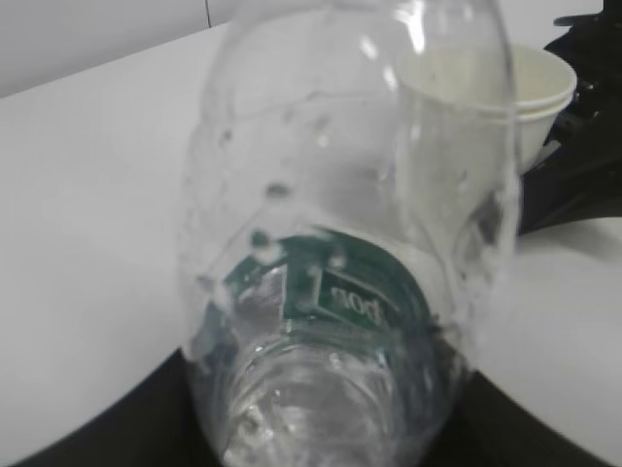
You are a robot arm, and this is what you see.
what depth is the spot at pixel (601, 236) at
24.5 centimetres, roughly.
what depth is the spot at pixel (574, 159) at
21.5 centimetres, roughly.
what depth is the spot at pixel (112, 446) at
6.9 centimetres, roughly.
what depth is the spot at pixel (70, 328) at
19.8 centimetres, roughly.
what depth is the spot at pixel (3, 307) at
20.6 centimetres, roughly.
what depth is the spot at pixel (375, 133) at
32.5 centimetres, roughly.
